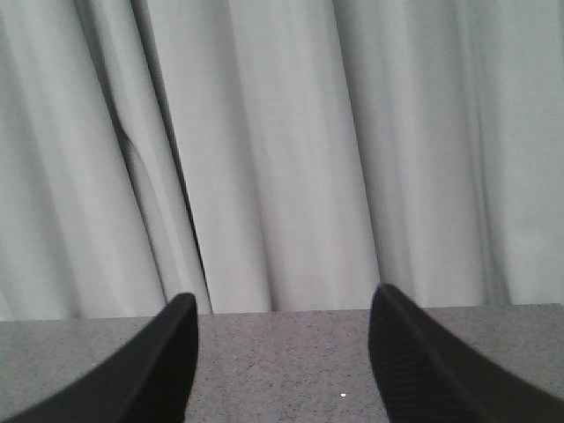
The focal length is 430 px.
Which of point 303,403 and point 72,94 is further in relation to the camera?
point 72,94

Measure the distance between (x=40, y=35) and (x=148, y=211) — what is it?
0.917ft

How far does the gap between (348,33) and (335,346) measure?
0.40 metres

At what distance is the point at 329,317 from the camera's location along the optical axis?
61.1 centimetres

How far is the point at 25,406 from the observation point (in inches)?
20.70

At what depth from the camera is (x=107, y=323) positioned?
0.69 metres

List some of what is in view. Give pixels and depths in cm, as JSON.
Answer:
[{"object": "curtain", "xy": [291, 150], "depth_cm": 59.8}]

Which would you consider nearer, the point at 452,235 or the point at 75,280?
the point at 452,235

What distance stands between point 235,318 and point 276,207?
0.18 metres

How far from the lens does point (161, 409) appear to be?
0.08 meters

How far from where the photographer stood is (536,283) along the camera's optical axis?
574 mm

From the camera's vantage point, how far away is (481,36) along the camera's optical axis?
0.53m

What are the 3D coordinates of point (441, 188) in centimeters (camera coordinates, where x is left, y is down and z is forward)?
(-20.2, -1.9, 56.2)

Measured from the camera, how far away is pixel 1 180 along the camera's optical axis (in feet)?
2.19

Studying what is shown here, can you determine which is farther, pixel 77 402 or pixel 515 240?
pixel 515 240

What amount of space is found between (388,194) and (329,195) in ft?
0.28

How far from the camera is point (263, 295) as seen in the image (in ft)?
2.13

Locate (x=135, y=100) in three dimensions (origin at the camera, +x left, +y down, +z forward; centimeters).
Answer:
(20.8, -14.1, 60.0)
